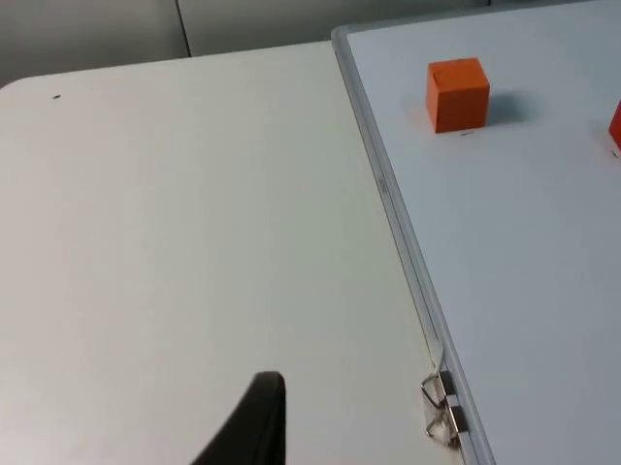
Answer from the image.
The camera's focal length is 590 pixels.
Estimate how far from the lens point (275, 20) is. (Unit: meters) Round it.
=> Depth: 0.79 m.
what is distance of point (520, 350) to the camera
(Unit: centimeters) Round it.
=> 44 cm, roughly.
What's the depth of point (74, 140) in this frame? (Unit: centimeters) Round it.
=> Maybe 65 cm.
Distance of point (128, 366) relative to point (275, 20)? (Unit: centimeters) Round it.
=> I'd say 52 cm.
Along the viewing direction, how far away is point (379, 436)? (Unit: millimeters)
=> Approximately 406 mm.
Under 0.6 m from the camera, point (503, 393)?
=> Yes.
